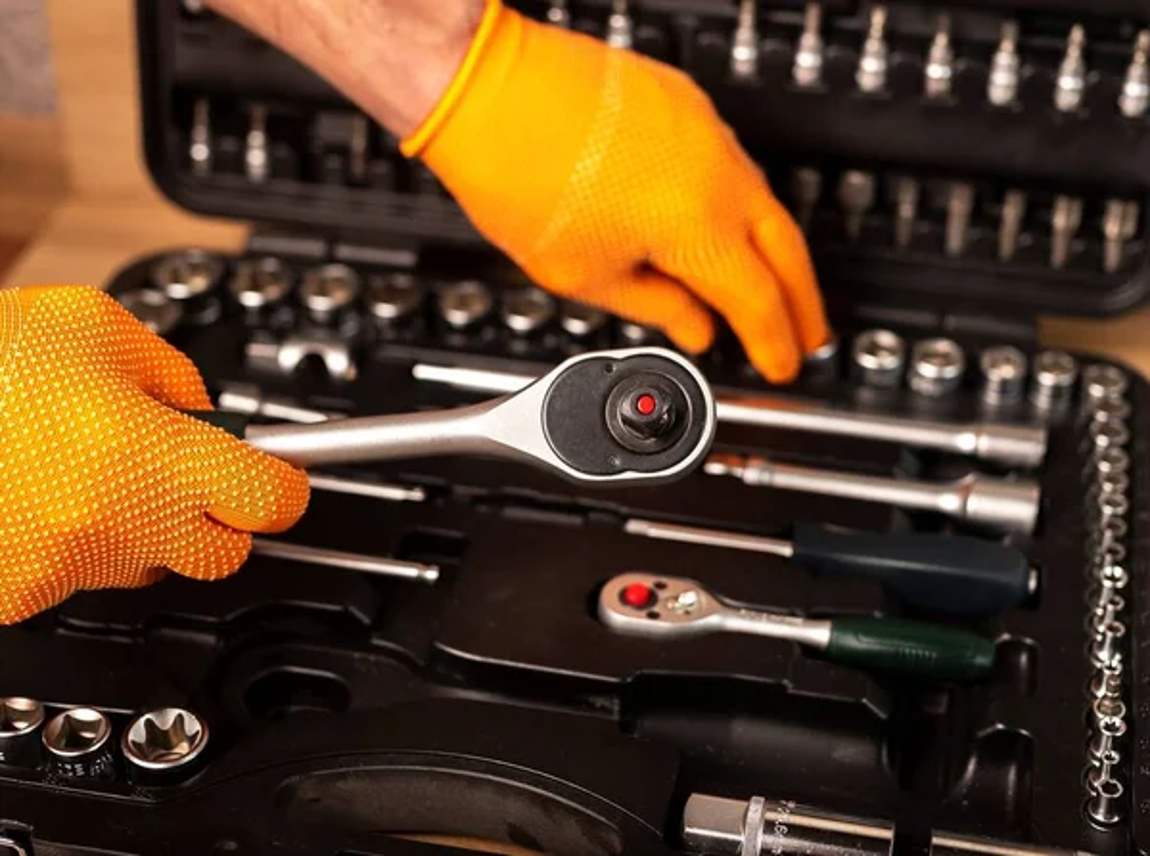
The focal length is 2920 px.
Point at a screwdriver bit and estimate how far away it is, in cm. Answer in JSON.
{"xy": [1137, 81], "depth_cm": 115.6}
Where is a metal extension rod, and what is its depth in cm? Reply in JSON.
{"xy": [815, 422], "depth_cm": 114.4}
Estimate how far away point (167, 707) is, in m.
1.01
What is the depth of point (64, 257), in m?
1.29
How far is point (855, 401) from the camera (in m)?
1.17
